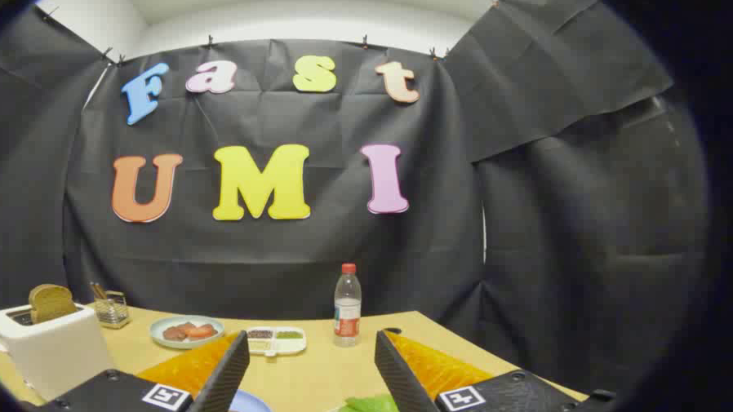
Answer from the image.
the red cap at pixel <348, 269>/the tan wooden table at pixel <299, 392> closer to camera	the tan wooden table
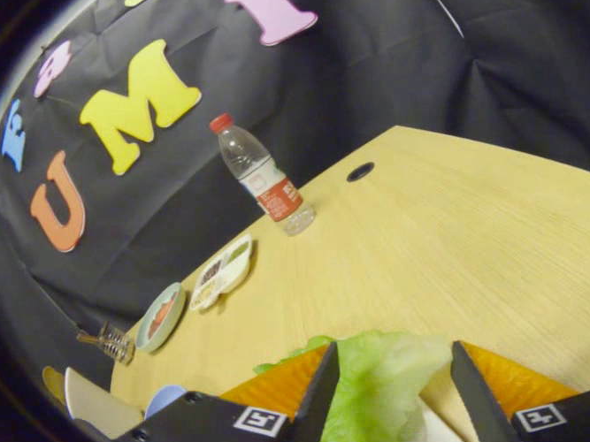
pixel <313, 290>/pixel <457, 72> closer to camera	pixel <313, 290>
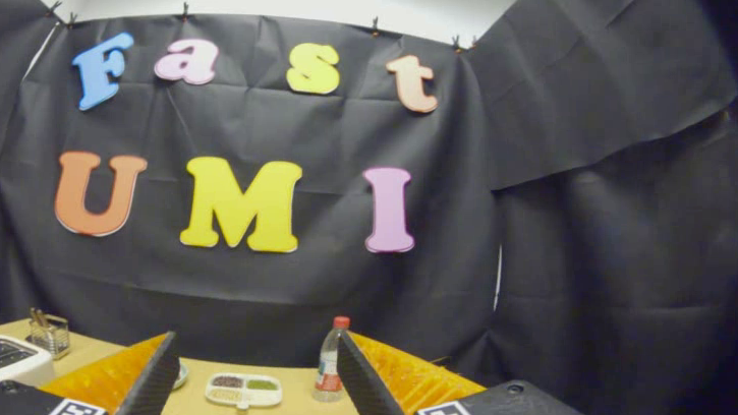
the small divided dish at pixel <243, 389>/pixel <446, 360> closer to camera	the small divided dish at pixel <243, 389>
